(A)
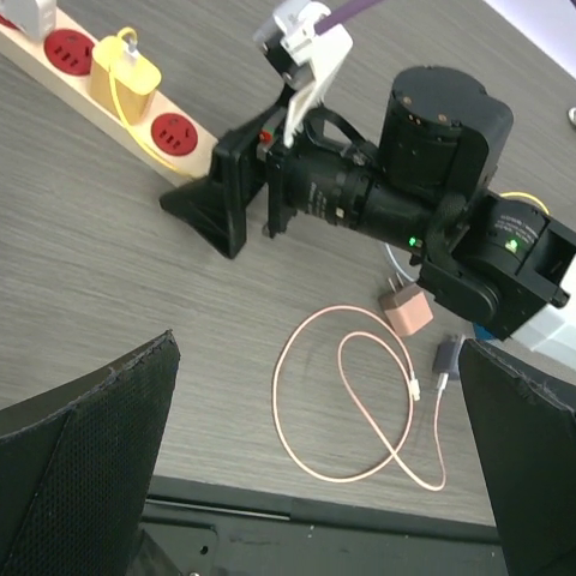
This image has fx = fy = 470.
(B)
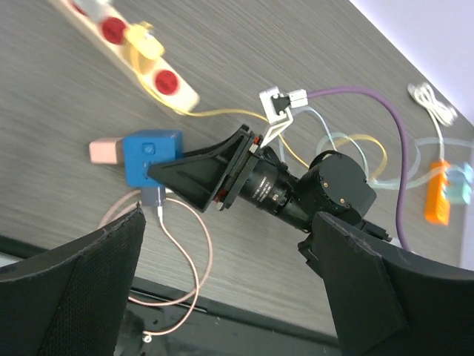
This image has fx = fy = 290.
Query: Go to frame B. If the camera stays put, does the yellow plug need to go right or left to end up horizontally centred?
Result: Right
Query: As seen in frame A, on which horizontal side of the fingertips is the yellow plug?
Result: Left
